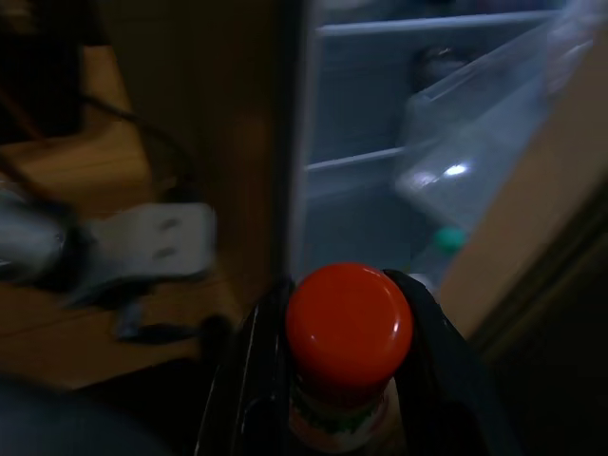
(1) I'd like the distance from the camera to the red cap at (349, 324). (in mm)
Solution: 76 mm
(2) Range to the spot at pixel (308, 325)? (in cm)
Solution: 7.6 cm
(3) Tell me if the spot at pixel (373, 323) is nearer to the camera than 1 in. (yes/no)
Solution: no
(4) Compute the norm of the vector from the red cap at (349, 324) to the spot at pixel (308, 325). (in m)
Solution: 0.008 m
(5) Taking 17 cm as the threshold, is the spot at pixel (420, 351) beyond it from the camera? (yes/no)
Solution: no
